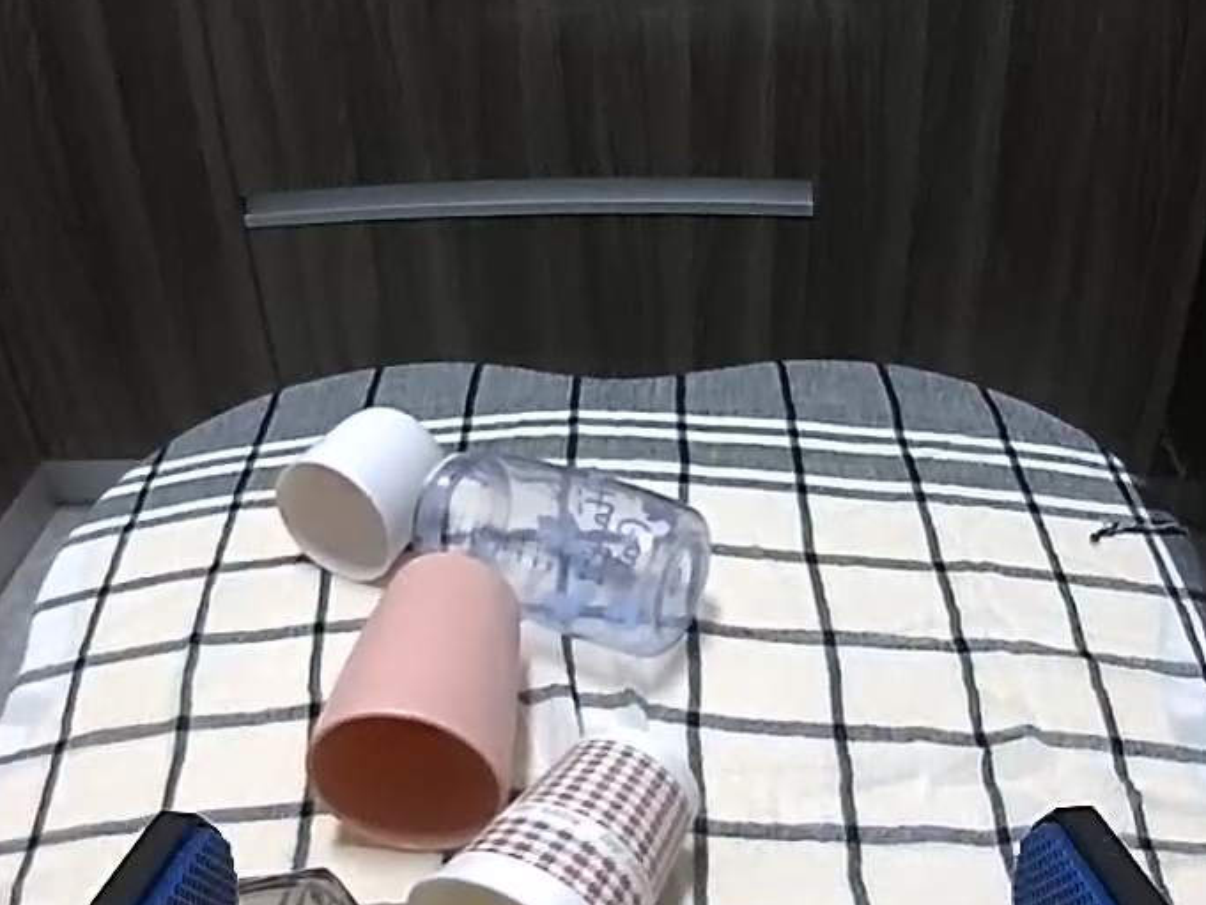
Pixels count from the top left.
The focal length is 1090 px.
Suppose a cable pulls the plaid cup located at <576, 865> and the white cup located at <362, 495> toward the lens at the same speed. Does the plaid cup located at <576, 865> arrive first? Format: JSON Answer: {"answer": "yes"}
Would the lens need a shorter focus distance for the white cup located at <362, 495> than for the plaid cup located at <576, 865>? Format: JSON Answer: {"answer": "no"}
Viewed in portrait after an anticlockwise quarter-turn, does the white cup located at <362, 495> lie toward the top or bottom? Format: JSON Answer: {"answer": "bottom"}
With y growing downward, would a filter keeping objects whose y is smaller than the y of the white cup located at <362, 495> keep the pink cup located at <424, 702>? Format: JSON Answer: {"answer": "no"}
